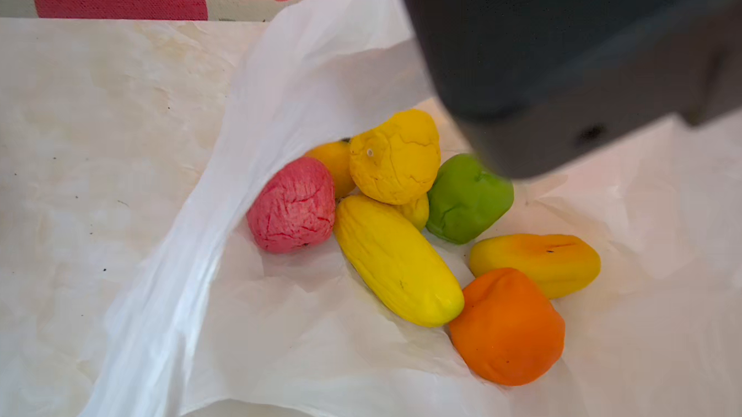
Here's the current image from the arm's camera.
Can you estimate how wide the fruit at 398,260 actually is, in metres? 0.054
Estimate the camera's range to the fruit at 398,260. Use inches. 10.5
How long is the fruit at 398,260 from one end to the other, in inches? 4.6
